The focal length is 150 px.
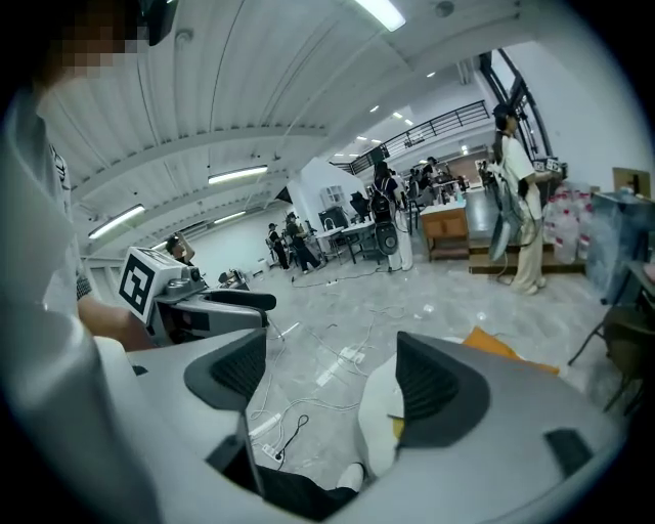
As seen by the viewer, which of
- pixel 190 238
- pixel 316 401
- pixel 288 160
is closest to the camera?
pixel 316 401

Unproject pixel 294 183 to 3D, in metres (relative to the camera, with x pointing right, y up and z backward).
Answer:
(-0.960, 2.096, -4.046)

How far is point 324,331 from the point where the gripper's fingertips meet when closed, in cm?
165.3

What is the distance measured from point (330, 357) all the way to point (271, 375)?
0.589 metres

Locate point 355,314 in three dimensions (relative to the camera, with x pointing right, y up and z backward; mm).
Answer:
(305, -635, -1664)

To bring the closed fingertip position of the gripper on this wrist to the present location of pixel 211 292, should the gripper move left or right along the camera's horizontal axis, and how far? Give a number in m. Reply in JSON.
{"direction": "left", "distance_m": 0.153}

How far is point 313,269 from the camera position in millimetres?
3944

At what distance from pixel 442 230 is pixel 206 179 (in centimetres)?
419.2

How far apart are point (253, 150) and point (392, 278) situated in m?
3.232

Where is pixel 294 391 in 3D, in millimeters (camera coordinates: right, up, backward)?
(-268, -1046, -976)

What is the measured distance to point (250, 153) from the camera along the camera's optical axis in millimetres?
2356

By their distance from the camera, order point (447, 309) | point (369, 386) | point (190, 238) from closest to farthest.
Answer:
point (369, 386)
point (447, 309)
point (190, 238)

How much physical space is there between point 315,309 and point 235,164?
3.078 metres

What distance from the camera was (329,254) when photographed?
4.256 m

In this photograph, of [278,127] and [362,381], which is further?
[278,127]

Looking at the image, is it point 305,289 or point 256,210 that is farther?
point 256,210

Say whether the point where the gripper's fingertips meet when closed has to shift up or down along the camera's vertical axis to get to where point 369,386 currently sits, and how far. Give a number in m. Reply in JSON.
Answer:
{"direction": "down", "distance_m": 0.630}

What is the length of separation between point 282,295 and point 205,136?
2.945m

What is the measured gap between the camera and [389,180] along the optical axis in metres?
1.785

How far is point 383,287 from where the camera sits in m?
1.979

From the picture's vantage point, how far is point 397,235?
80.55 inches

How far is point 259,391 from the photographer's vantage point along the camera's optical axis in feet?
3.385

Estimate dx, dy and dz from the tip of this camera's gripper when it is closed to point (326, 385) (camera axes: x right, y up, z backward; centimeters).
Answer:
(-0.4, -89.4, -85.4)

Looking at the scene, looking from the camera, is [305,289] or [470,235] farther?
[305,289]

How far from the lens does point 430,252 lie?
2029 mm

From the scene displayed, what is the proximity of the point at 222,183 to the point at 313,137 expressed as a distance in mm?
2286

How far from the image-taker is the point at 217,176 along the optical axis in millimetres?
2121
